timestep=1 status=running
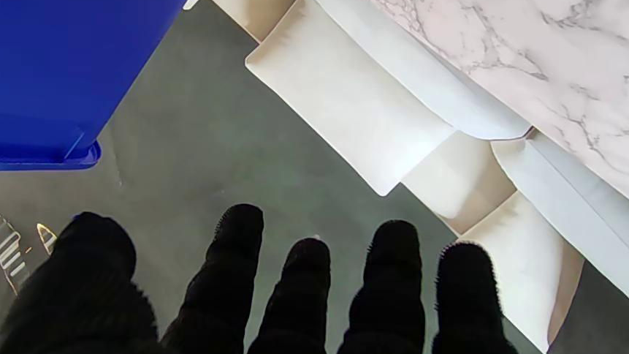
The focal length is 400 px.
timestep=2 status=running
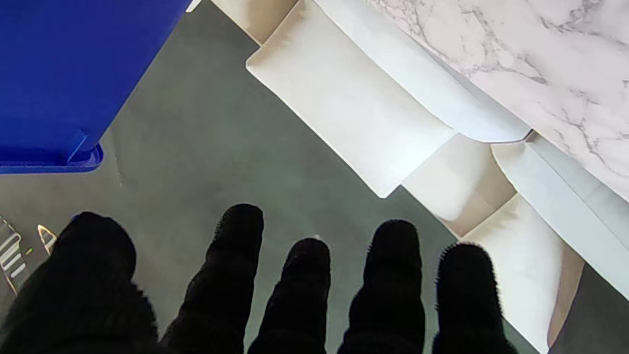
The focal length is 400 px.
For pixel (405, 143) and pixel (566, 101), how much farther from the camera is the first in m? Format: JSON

{"result_m": 0.295}

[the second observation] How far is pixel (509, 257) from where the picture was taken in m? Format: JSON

{"result_m": 0.619}

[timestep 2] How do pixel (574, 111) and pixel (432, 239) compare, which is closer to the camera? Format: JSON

{"result": "pixel (574, 111)"}

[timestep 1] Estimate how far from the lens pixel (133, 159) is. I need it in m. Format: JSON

{"result_m": 0.639}

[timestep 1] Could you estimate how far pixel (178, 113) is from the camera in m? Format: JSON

{"result_m": 0.631}

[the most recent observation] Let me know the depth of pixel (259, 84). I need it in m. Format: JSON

{"result_m": 0.628}

